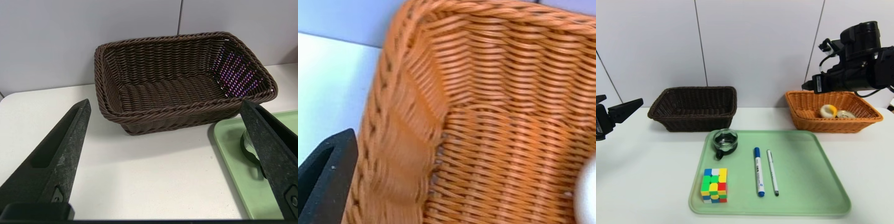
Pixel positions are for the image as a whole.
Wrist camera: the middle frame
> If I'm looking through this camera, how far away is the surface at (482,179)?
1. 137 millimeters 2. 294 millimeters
2
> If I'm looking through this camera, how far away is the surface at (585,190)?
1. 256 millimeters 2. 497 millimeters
1
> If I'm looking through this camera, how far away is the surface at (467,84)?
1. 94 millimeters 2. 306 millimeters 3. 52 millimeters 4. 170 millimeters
2
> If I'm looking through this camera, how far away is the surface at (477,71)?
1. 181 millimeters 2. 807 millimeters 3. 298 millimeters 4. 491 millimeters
3
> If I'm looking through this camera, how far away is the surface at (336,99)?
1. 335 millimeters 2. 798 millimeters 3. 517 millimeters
1
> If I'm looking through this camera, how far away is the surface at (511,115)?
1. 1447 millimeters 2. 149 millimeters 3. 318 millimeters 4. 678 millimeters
3
